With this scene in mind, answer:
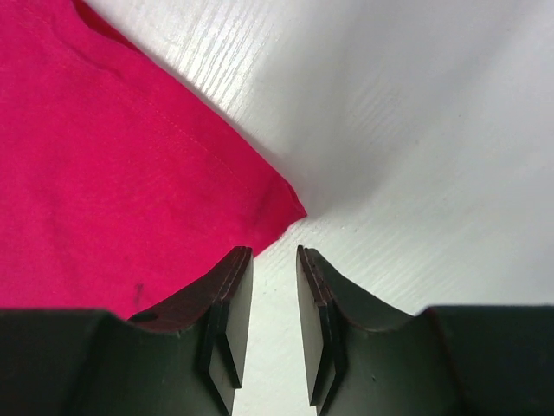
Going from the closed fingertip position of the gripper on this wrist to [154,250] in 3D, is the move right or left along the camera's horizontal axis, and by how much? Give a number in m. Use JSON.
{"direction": "left", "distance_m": 0.060}

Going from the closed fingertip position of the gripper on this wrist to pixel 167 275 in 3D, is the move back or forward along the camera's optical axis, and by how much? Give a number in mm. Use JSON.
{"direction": "forward", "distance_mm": 36}

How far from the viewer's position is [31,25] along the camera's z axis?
0.13 meters

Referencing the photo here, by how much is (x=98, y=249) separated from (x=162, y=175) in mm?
61

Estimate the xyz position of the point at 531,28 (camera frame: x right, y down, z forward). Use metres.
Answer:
(0.089, -0.062, 0.118)

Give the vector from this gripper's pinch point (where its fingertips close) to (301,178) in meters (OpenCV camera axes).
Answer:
(0.015, -0.031, 0.003)

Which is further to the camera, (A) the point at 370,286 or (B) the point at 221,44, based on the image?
(A) the point at 370,286

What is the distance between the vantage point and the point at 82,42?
0.419 ft

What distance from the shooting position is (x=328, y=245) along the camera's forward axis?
0.17 m

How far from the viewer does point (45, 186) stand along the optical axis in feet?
0.53

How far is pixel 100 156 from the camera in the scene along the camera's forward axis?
0.499ft

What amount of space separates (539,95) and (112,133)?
0.566 feet

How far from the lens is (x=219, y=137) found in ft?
0.47

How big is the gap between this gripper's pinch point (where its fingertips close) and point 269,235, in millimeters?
19

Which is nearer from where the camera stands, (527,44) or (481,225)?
(527,44)

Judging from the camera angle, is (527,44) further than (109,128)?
No

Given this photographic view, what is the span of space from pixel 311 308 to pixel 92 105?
12.0 centimetres

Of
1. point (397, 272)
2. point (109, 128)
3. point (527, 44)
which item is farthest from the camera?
point (397, 272)

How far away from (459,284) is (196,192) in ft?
0.46

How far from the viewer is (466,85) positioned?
128 mm

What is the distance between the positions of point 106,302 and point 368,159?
168mm

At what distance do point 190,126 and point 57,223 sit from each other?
0.09 m

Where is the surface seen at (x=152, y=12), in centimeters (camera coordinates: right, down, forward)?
(-4.5, -7.1, 12.3)

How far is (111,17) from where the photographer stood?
125mm

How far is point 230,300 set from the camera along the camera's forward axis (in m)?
0.09

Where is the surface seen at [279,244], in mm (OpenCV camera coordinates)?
(2, 19, 171)

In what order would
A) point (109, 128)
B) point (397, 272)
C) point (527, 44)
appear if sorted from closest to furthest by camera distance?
point (527, 44) → point (109, 128) → point (397, 272)
